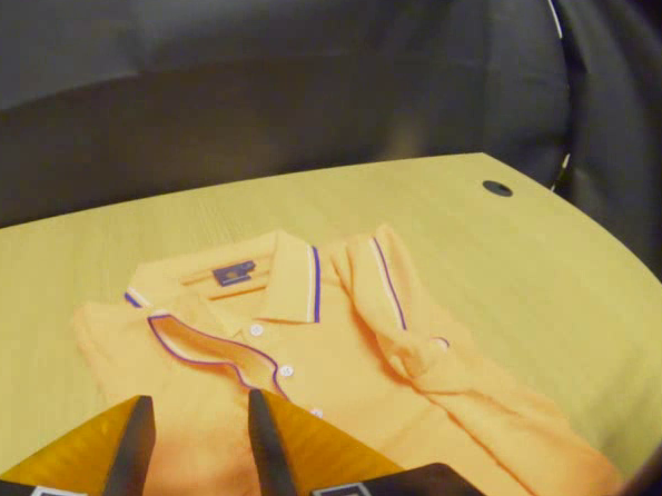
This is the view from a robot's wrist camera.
[INFO] the surface at (65, 327) range from camera: 9.5 inches
[INFO] the surface at (409, 290) distance from lens: 12.3 inches
[INFO] less depth (the surface at (171, 32) vs the surface at (461, 335)): the surface at (461, 335)
[INFO] distance the surface at (476, 87) to the surface at (65, 327): 32.5 inches
[INFO] sensor-to-surface at (307, 46) distance: 17.8 inches
